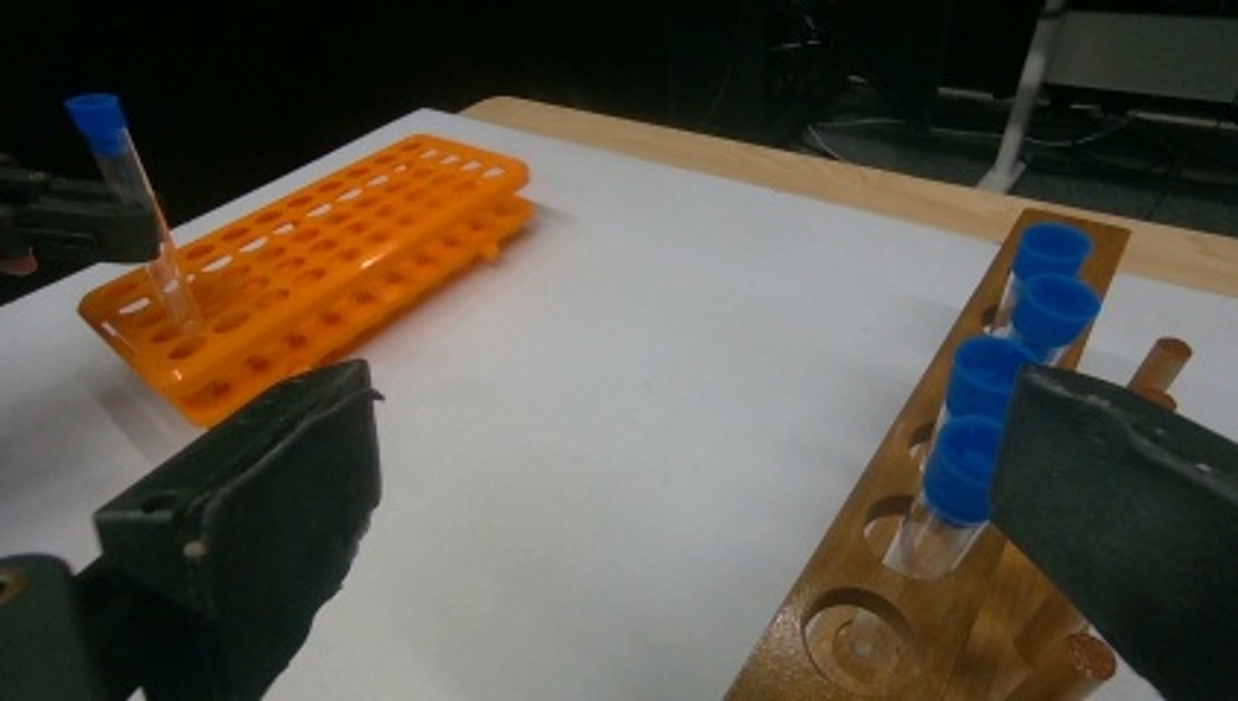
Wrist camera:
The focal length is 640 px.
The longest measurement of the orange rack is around 23.7 centimetres.
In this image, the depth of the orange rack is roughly 34.9 centimetres.
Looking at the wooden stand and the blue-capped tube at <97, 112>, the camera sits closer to the wooden stand.
